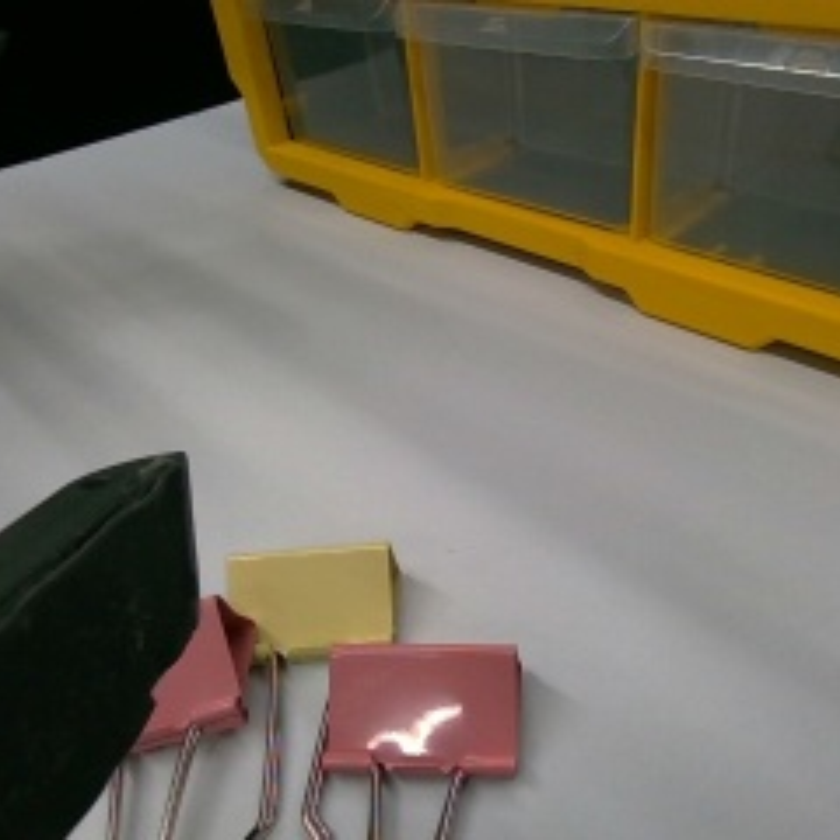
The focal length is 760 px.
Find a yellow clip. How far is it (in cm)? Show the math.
Position in the image: (313, 596)
Endpoints: (233, 608), (397, 598)
Size in pixels = √((397 − 233)² + (608 − 598)²) = 164 px
Actual size ≈ 4.1 cm
Depth = focal length × actual size / size in pixels = 760 × 4.1 / 164 = 19.0 cm
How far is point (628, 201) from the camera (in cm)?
29.8
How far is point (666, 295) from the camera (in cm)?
29.2
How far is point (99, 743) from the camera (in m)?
0.070
